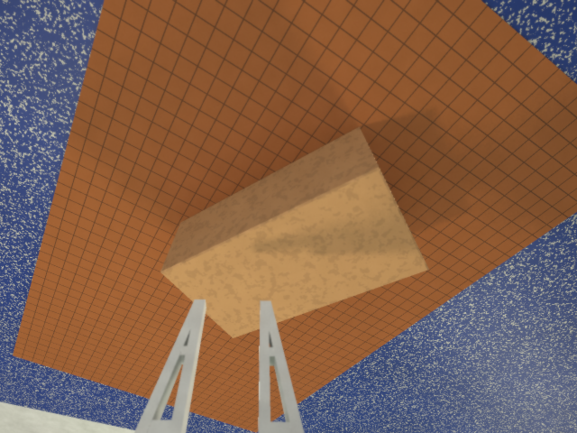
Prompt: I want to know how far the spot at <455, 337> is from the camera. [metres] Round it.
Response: About 0.28 metres.

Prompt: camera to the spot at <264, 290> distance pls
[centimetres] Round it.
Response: About 18 centimetres.

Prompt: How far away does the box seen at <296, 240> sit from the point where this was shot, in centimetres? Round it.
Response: About 16 centimetres.

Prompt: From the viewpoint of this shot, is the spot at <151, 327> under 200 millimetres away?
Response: No.

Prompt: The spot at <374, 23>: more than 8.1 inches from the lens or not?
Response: No.

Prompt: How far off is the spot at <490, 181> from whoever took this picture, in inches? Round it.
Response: About 8 inches.

